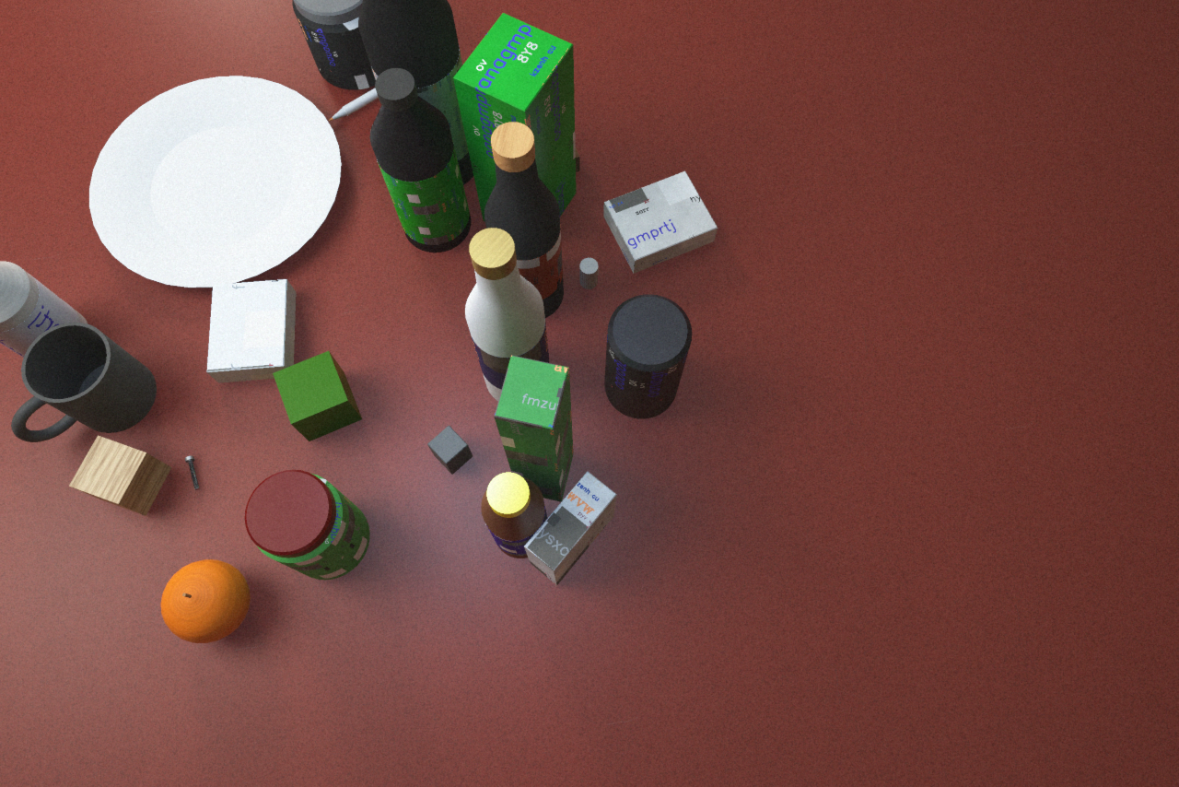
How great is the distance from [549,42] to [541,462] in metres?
0.321

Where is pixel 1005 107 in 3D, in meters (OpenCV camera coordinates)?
(0.432, -0.297, 0.884)

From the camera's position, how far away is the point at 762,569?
2.357 feet

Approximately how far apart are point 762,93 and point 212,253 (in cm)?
57.4

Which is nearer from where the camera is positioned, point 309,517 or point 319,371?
point 309,517

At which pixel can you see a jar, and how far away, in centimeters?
(307,524), 61.7 centimeters

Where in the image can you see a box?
(251, 330)

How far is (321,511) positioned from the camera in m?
0.620

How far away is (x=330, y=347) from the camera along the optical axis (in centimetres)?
78.7

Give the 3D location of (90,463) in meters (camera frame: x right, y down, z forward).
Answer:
(-0.410, 0.058, 0.701)

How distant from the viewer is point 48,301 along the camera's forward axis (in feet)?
2.398

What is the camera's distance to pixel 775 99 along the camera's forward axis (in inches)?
34.90

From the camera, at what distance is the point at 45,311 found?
72.7cm

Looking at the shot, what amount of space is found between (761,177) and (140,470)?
2.063 feet

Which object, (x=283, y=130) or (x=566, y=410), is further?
(x=283, y=130)

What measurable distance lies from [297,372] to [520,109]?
29.1cm

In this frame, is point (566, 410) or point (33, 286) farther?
point (33, 286)

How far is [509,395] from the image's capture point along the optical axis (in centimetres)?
55.3

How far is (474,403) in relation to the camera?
76.9cm
